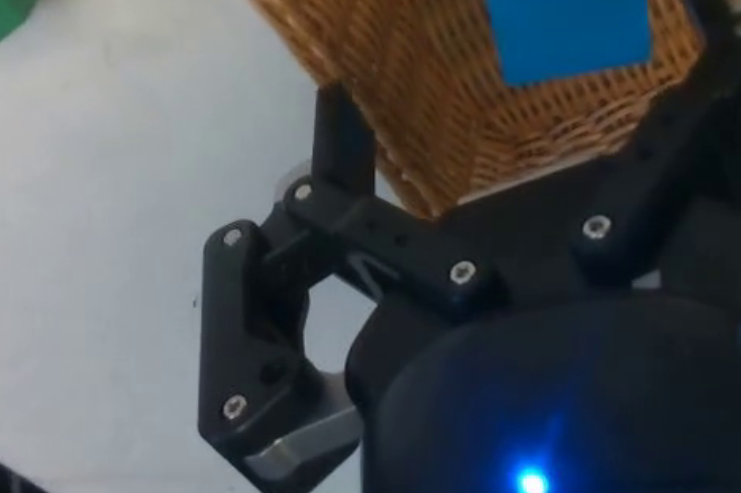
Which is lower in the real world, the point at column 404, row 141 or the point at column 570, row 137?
point at column 570, row 137
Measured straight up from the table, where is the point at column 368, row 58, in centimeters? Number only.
4.6
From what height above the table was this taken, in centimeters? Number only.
33.1
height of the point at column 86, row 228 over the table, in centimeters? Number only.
0.0
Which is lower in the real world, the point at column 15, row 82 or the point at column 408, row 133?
point at column 15, row 82
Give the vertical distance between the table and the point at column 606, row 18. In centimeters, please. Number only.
6.7
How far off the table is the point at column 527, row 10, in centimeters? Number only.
6.6
